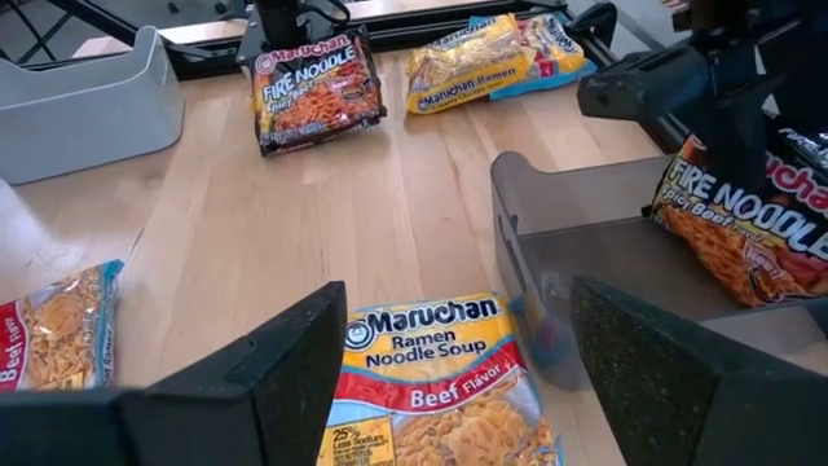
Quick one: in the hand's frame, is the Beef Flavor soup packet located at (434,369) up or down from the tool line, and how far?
down 3.8 inches
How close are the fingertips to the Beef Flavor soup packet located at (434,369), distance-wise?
approx. 5.4 inches
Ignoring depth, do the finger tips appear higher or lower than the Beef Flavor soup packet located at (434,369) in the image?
higher
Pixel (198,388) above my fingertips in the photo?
no
